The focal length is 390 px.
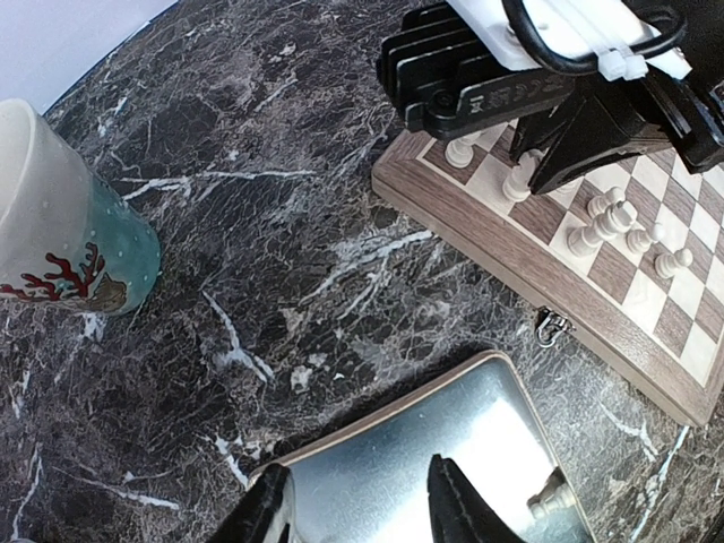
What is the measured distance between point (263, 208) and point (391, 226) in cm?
8.5

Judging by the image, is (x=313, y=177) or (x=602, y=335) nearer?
(x=602, y=335)

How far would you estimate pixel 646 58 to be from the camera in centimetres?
8.1

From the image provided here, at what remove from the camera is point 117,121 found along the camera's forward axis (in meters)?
0.28

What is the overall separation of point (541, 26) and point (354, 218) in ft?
0.58

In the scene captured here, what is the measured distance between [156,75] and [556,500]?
1.492 feet

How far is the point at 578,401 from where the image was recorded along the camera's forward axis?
0.683ft

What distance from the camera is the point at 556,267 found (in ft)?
0.67

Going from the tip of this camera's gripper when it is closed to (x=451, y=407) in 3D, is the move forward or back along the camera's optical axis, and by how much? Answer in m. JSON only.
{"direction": "forward", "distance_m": 0.117}

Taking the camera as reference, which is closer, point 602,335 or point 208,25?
point 602,335

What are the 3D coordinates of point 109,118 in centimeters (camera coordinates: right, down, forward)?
(-21.8, -13.8, 28.2)

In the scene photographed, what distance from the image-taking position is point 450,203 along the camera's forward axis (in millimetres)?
218

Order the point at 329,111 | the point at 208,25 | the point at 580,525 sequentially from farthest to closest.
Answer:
the point at 208,25 > the point at 329,111 > the point at 580,525

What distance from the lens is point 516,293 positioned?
22.8cm

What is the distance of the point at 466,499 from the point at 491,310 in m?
0.17

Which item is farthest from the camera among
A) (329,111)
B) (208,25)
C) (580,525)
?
(208,25)

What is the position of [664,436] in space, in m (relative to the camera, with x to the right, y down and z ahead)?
(0.221, 0.115, 0.195)

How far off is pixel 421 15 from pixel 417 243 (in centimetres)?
16.2

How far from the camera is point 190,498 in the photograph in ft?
0.67

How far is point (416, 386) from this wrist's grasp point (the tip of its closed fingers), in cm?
13.1

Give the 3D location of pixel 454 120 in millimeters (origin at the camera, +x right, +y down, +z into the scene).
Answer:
(26, -39, 92)

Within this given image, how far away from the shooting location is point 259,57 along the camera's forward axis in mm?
286

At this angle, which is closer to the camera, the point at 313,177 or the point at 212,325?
the point at 212,325

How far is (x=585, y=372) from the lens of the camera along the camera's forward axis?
0.697 ft

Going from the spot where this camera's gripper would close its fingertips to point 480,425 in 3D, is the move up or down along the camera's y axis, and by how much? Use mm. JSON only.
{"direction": "down", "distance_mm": 35}

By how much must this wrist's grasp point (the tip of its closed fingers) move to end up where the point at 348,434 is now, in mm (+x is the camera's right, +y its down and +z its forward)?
(-4, 37, 113)

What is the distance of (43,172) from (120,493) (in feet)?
0.71
